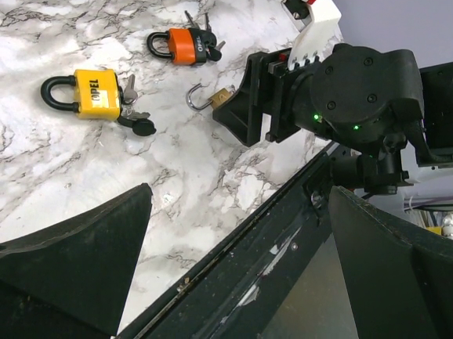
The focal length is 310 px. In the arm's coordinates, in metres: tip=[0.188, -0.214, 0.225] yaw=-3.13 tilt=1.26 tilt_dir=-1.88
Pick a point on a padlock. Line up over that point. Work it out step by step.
Padlock: pixel (99, 98)
Spot straight below the gripper: (96, 213)
Gap right in the image ≈ -0.019 m
Gap up in the image ≈ 0.106 m
Image right, in the arm's axes = (cos(yaw), sin(yaw)) = (cos(-3.13), sin(-3.13)) = (-1.000, -0.012)
Image up, in the arm's axes = (-sin(yaw), cos(yaw)) = (0.012, -1.000)
Move = gap right × image right + gap up × image up = -0.019 × (-1.000, -0.012) + 0.106 × (0.012, -1.000) = (0.020, -0.106) m
New position = tip + move = (0.188, -0.214) + (0.020, -0.106) = (0.208, -0.320) m
Length of the move = √(0.020² + (-0.106)²) = 0.108 m
Lined up before the move (within 0.02 m)? 0.108 ≥ 0.02, so no
